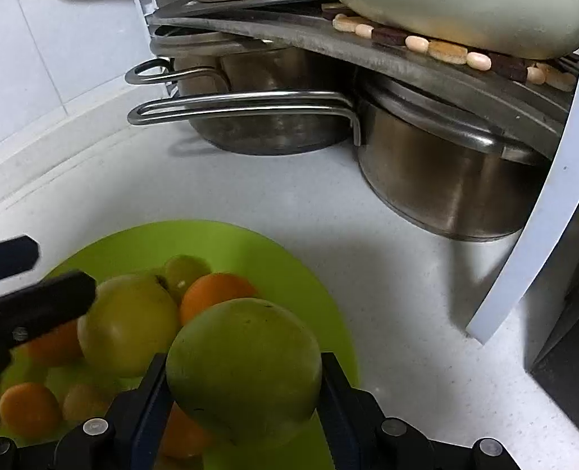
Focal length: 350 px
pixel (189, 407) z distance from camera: 0.09 meters
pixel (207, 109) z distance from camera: 0.22 meters
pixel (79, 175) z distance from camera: 0.32 meters
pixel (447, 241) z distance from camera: 0.22 meters
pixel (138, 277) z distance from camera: 0.16 meters
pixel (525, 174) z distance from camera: 0.17 meters
